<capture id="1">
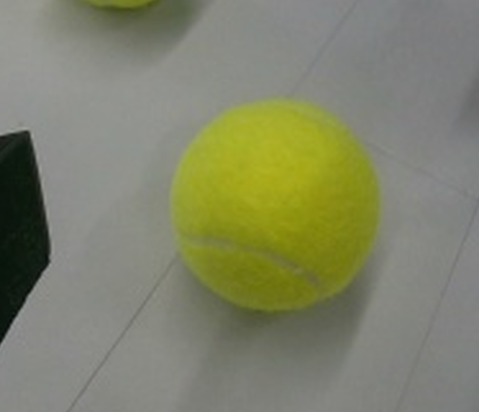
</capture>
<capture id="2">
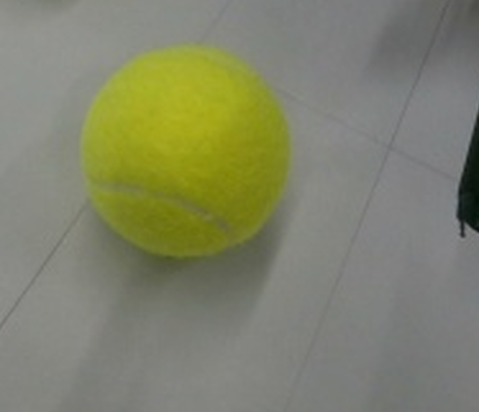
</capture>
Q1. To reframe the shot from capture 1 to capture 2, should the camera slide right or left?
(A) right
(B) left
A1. A

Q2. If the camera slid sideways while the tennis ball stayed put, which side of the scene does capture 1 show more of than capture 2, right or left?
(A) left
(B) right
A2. A

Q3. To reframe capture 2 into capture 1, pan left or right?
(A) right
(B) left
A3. B

